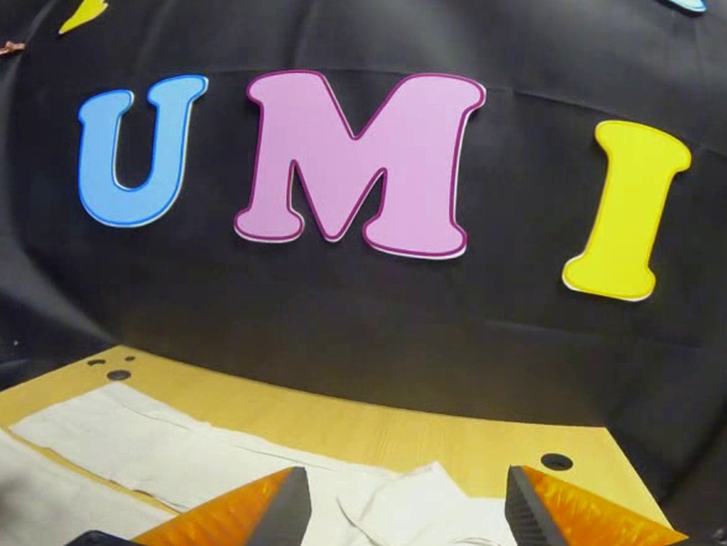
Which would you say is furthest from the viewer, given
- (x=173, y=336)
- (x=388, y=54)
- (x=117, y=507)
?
(x=173, y=336)

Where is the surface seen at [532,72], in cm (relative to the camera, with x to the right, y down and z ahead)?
(22.0, -32.1, 44.4)

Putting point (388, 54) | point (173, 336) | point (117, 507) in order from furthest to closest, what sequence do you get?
point (173, 336), point (388, 54), point (117, 507)

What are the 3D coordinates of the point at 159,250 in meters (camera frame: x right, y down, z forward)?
(-0.353, -0.050, 0.620)

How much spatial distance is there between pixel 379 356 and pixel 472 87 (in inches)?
18.43

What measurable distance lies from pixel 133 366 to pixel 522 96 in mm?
845

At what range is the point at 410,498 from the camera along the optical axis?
1.259ft

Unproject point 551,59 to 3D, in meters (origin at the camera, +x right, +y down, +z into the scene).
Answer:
(0.247, -0.346, 0.432)

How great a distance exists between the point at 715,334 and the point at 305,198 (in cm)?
71.3

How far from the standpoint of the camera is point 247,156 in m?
0.549

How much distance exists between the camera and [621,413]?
0.555 meters

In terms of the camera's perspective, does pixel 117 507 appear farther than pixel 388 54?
No

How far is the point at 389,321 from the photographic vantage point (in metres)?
0.581

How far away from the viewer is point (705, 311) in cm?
46.6

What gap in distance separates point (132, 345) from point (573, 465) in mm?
848

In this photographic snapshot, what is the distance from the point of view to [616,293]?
0.502m

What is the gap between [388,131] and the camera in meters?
0.498

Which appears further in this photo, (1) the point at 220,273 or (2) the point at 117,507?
(1) the point at 220,273

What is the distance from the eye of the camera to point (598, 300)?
0.513 m

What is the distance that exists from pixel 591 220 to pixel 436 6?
1.369 ft

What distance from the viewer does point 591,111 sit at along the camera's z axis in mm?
444

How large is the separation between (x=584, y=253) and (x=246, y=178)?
1.664 feet
